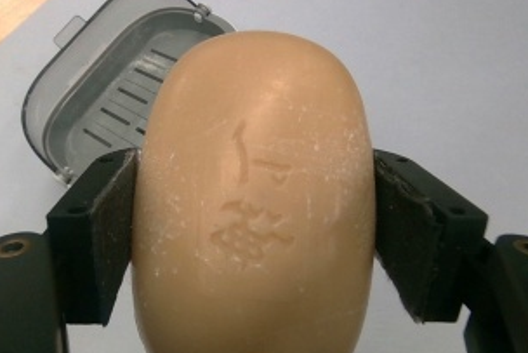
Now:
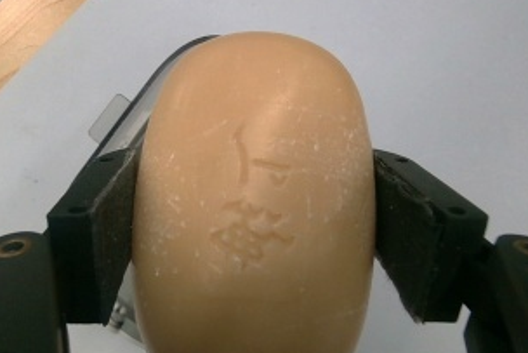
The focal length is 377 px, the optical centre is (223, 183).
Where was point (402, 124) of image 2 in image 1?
hidden
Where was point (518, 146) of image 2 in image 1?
[404, 87]
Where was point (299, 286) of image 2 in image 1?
moved
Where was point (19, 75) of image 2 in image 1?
[16, 31]
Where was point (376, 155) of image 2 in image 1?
on the gripper
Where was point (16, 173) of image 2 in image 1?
[7, 102]
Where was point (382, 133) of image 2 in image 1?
hidden
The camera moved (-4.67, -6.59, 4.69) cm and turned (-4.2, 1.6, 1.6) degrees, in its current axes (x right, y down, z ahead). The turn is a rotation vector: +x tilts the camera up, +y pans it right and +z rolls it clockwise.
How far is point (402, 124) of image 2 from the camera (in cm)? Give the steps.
Match in image 1: hidden, so can't triangulate
Depth ≈ 20.4 cm
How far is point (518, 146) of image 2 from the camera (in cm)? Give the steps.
Match in image 1: (404, 87)
Lens distortion: small
Corrected for the turn = (404, 87) rotated by (4.2, -1.6, -1.6) degrees = (392, 53)
Shift in x = 392 − 518 = -126 px
Pixels from centre = 392 − 223 = 169 px
Depth = (focal length × move right − pixels from centre × move ahead) ÷ shift = (377 × (-4.67) − 169 × 4.69) ÷ (-126) = (-1760.59 − 792.61) ÷ (-126) = -2553.2 ÷ (-126) = 20.3 cm
